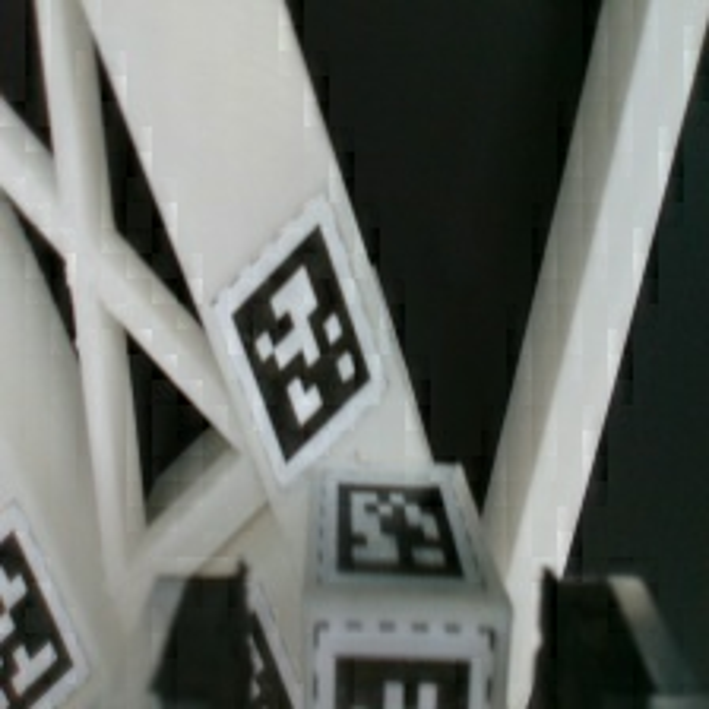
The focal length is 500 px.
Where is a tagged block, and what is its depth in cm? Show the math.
Position in the image: (406, 602)
Edges: (308, 587), (501, 587)
Size in the image = 501 − 308 = 193 px
Physical size ≈ 3.2 cm
Depth = focal length × physical size ÷ size in the image = 500 × 3.2 ÷ 193 = 8.3 cm
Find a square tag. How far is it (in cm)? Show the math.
Position in the image: (295, 330)
Edges: (232, 364), (364, 320)
Size in the image = √((364 − 232)² + (364 − 320)²) = 139 px
Physical size ≈ 2.8 cm
Depth = focal length × physical size ÷ size in the image = 500 × 2.8 ÷ 139 = 10.1 cm
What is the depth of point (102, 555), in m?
0.121
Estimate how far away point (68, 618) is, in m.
0.113
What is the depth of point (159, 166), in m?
0.099
